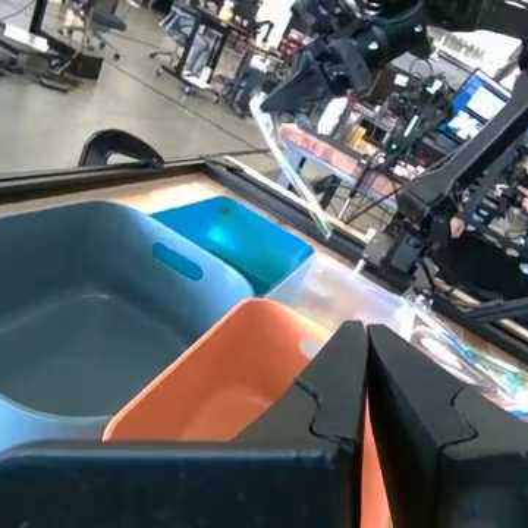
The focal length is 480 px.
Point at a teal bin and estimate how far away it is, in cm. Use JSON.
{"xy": [266, 254], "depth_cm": 55.6}
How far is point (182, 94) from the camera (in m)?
5.104
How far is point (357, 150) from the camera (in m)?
2.023
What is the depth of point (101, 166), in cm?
58.5
